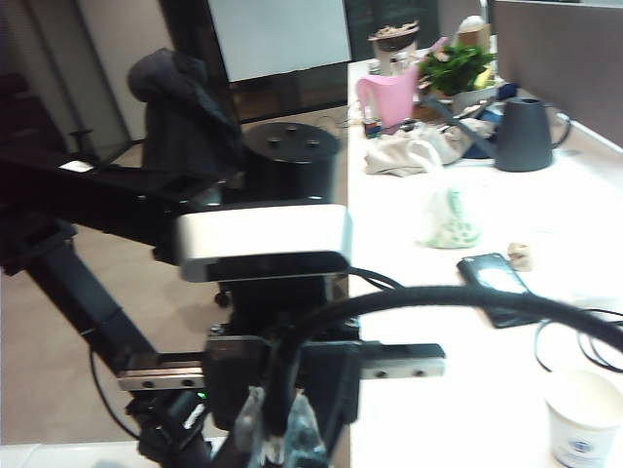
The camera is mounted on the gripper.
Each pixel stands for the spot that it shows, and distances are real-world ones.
d(pixel (x=195, y=82), pixel (x=464, y=240)) - 1.1 meters
measured depth of pixel (x=23, y=343) - 2.2 meters
nearer of pixel (x=487, y=260) and pixel (x=562, y=57) - pixel (x=487, y=260)
greater camera distance (pixel (x=464, y=240), pixel (x=470, y=431)) - pixel (x=464, y=240)
deeper object, pixel (x=195, y=82) vs pixel (x=286, y=37) - pixel (x=286, y=37)
real distance pixel (x=286, y=37) to pixel (x=562, y=57) - 3.1 meters
measured distance pixel (x=470, y=431) to pixel (x=23, y=343) - 2.4 meters
